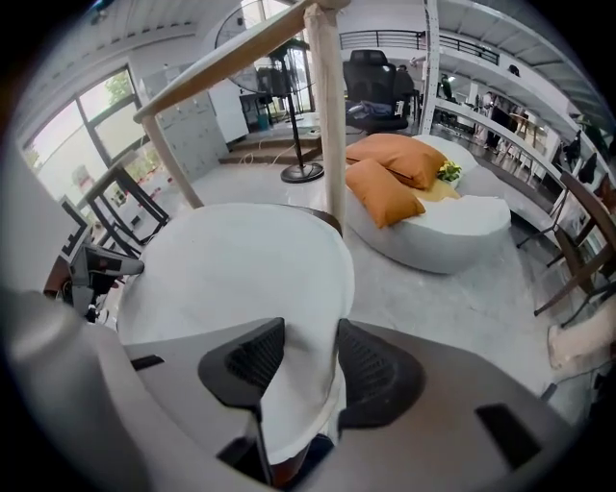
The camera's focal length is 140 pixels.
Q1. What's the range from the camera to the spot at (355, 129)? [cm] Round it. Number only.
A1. 127

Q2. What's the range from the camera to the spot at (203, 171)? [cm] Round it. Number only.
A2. 217

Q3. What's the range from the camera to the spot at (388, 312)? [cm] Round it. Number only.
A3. 51

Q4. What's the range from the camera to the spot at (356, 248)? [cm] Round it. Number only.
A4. 73

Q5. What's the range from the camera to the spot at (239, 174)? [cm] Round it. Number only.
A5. 171

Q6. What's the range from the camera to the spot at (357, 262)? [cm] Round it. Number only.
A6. 67

